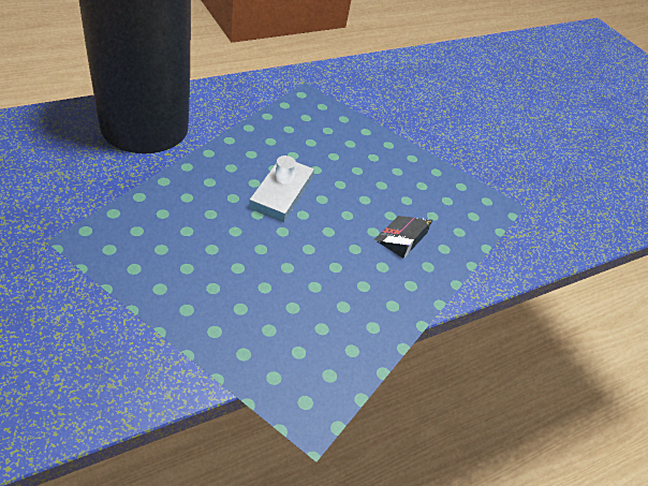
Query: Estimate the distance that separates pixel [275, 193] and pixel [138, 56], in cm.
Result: 25
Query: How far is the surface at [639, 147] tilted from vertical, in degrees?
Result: 90
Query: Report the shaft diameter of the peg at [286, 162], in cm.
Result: 3
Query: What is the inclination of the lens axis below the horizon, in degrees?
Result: 47
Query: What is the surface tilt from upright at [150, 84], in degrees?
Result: 1
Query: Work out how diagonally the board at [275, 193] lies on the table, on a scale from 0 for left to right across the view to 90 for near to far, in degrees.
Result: 69
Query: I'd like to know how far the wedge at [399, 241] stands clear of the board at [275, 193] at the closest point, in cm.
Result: 12
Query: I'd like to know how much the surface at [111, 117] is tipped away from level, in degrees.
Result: 88
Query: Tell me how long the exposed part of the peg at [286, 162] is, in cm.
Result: 3
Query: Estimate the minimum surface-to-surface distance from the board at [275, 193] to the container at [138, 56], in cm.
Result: 15
